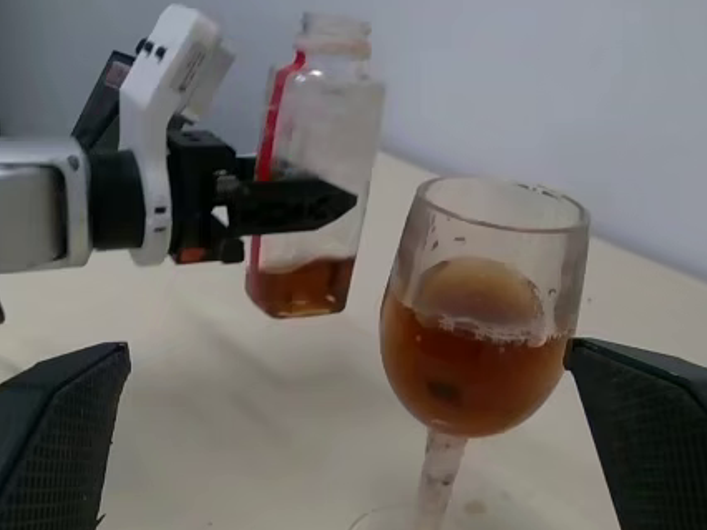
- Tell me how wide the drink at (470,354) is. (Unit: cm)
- Roughly 5.8 cm
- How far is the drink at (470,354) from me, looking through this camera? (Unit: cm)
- Roughly 21.8 cm
